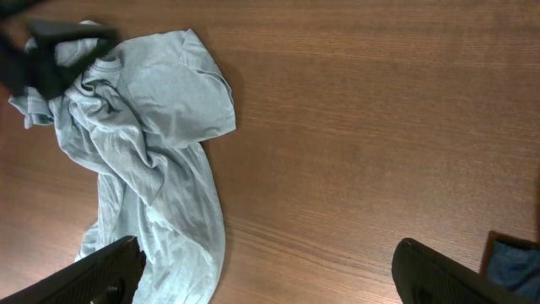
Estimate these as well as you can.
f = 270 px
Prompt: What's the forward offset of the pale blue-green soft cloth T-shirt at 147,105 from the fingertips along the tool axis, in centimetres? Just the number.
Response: 35

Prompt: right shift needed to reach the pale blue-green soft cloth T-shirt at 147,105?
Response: no

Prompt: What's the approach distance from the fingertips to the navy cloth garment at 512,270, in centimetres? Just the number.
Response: 14

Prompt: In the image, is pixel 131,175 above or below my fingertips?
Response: above

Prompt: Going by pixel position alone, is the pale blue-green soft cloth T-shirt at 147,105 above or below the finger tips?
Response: above

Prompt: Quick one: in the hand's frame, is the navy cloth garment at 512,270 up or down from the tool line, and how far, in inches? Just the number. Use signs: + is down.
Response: 7

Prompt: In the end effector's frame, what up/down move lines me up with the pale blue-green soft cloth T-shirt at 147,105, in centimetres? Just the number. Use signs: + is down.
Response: 4

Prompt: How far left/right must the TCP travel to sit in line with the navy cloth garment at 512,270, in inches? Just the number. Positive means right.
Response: 10

